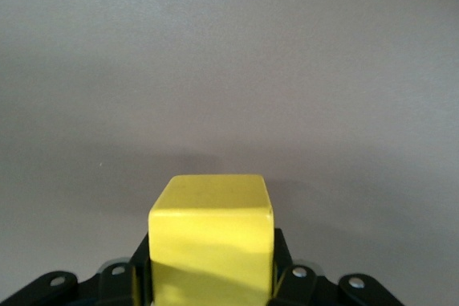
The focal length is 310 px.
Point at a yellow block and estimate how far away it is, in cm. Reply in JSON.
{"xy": [213, 221], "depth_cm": 12.0}
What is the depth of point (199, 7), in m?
0.20
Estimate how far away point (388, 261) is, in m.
0.23
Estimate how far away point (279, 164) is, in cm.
21.4
